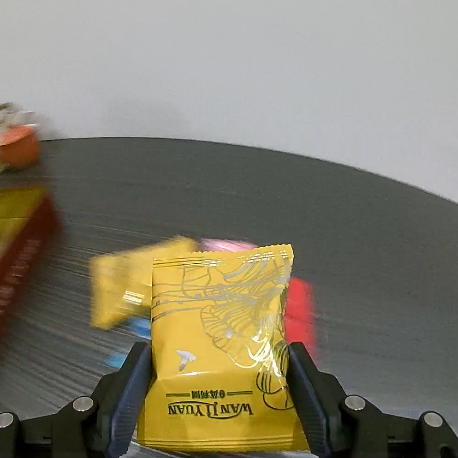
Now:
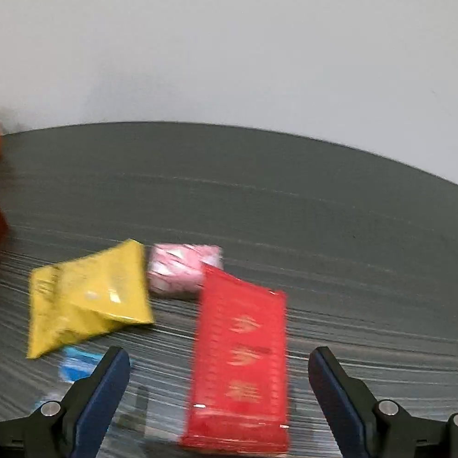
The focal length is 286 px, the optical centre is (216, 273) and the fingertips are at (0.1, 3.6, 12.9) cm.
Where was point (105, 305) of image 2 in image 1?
[169, 283]
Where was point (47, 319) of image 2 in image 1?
[115, 294]
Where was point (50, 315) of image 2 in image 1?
[118, 291]
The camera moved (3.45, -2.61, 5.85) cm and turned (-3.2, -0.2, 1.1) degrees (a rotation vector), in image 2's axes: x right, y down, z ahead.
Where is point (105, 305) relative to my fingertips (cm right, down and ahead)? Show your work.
Match in image 1: (169, 283)
Lens distortion: too large to triangulate
Estimated depth ≈ 18.0 cm
Right of the camera ≈ -7.3 cm
Down from the camera ≈ 2.1 cm
Offset = (right, down, depth) − fingertips = (-7.3, 2.1, 18.0) − (0.1, 3.6, 12.9) = (-7.4, -1.5, 5.1) cm
Between the fingers? no
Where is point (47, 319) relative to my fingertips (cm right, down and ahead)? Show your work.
Match in image 1: (115, 294)
Lens distortion: too large to triangulate
Estimated depth ≈ 17.7 cm
Right of the camera ≈ -12.1 cm
Down from the camera ≈ 3.3 cm
Offset = (right, down, depth) − fingertips = (-12.1, 3.3, 17.7) − (0.1, 3.6, 12.9) = (-12.2, -0.3, 4.8) cm
Between the fingers? no
